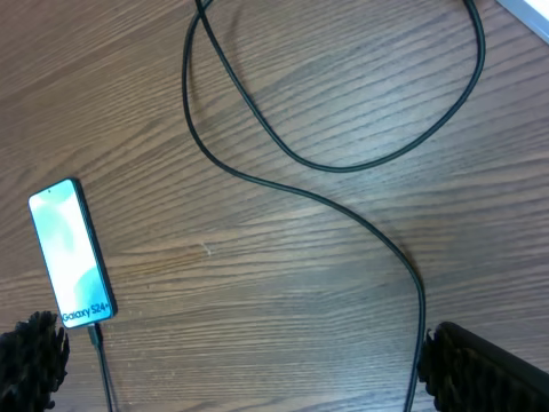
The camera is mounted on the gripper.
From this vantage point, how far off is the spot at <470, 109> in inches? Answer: 11.2 inches
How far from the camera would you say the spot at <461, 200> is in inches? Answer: 11.4 inches
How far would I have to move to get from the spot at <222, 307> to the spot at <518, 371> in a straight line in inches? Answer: 12.0 inches
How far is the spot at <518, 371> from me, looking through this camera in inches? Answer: 2.8 inches
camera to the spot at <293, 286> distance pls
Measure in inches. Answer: 13.1 inches
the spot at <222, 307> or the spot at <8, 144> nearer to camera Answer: the spot at <222, 307>
